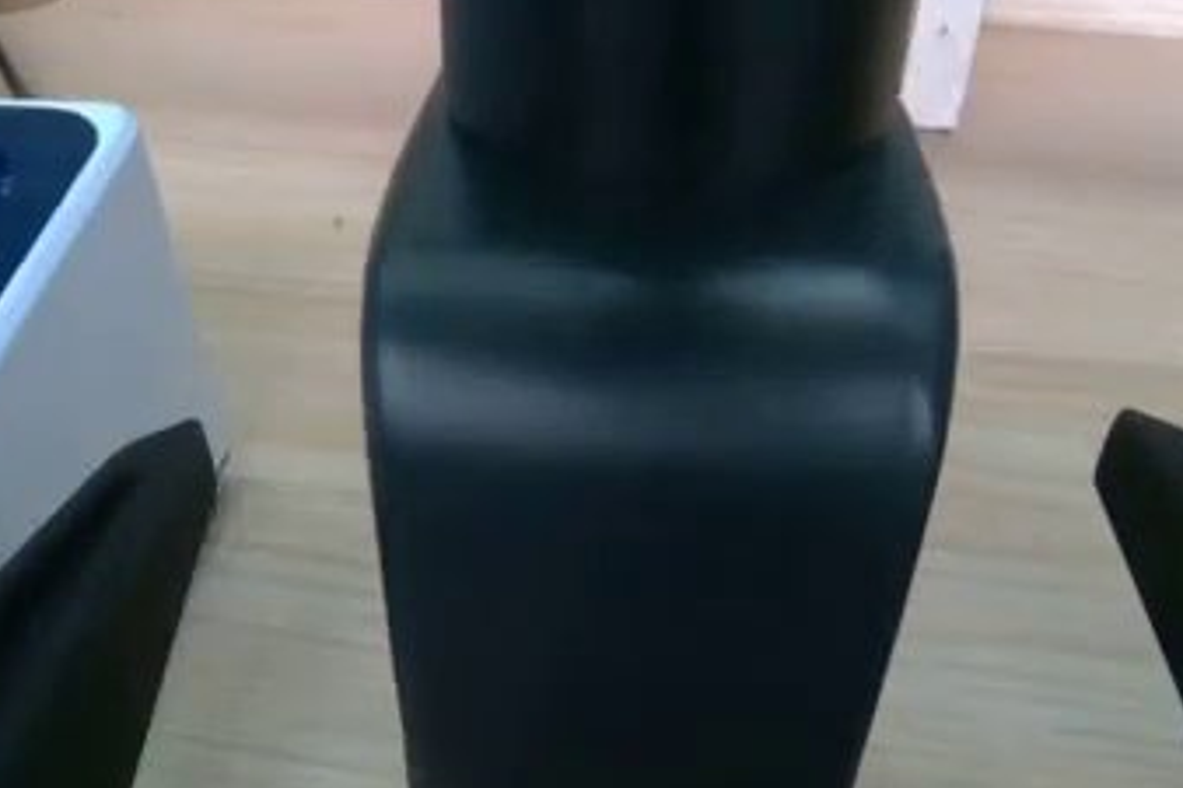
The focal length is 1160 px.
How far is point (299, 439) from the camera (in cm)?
21.7
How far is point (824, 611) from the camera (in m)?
0.069
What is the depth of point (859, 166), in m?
0.071
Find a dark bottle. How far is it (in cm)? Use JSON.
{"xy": [666, 278], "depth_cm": 6.5}
